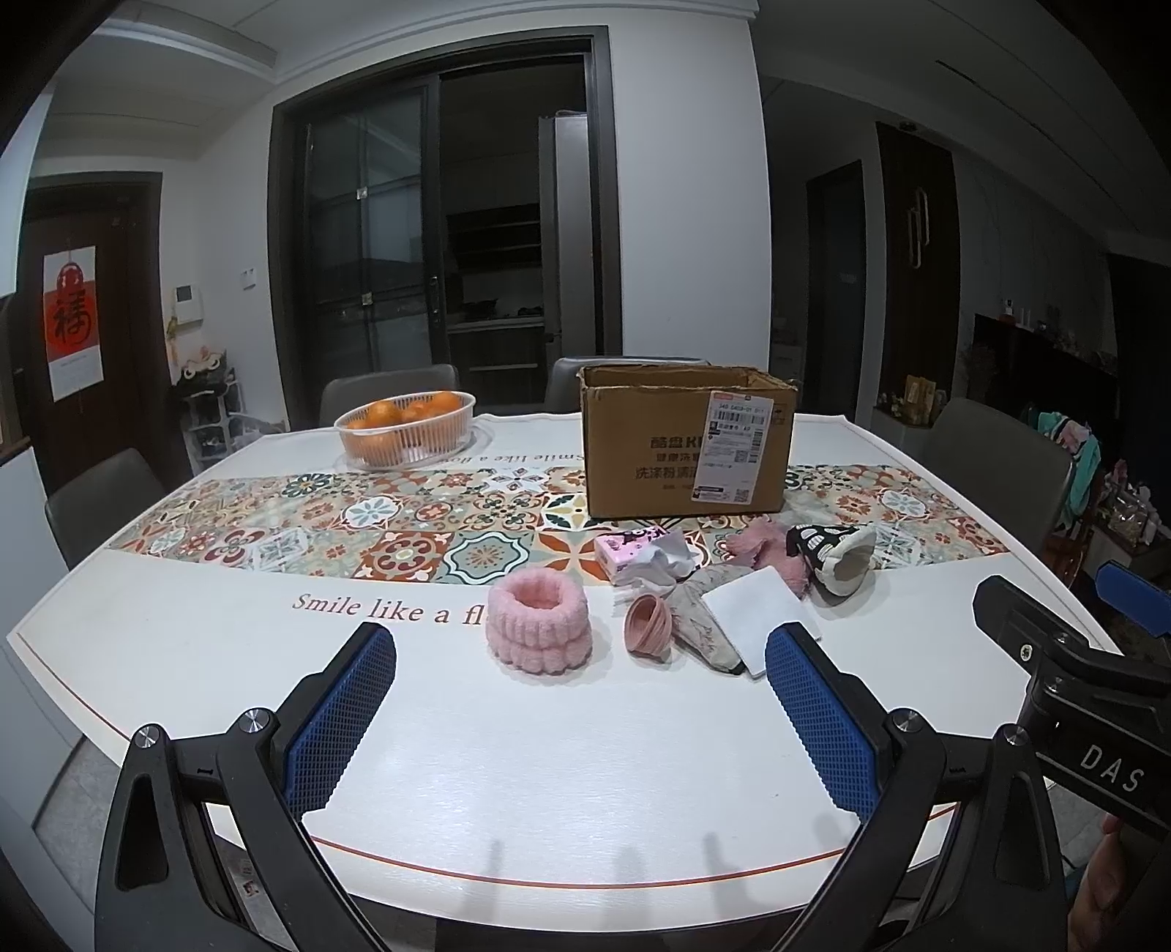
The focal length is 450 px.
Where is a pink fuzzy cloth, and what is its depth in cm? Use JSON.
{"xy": [539, 613], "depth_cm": 28.9}
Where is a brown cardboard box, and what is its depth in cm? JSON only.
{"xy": [644, 414], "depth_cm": 44.4}
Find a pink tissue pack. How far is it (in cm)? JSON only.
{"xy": [615, 550], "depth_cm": 39.4}
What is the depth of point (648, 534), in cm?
41.6
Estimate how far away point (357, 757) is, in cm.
22.7
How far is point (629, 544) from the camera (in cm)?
40.1
